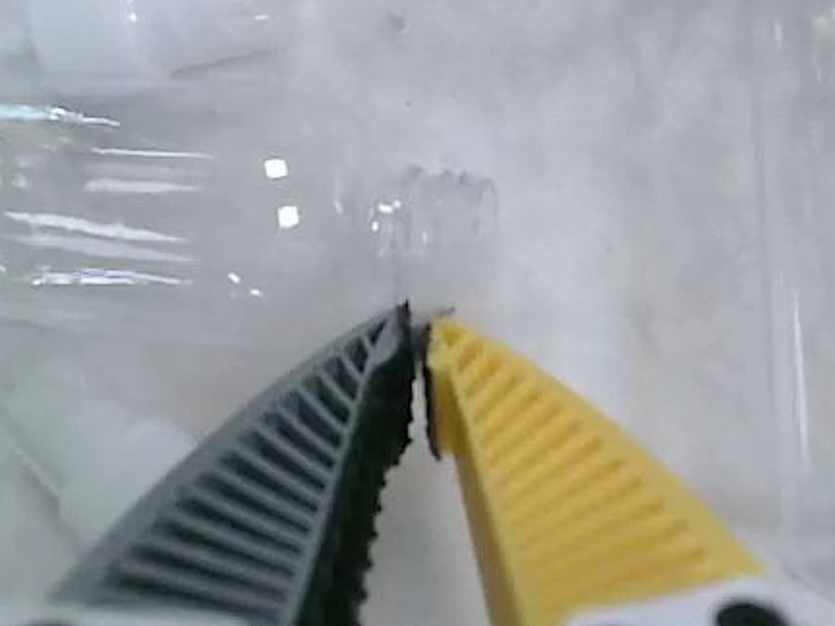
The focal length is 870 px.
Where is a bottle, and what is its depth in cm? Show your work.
Position in the image: (176, 215)
Endpoints: (175, 85), (175, 337)
Apparent size = 337 − 85 = 252 px
Real size ≈ 5.0 cm
Depth = focal length × real size / apparent size = 870 × 5.0 / 252 = 17.3 cm
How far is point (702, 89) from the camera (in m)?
0.155
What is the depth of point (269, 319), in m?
0.155
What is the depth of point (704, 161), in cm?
15.3
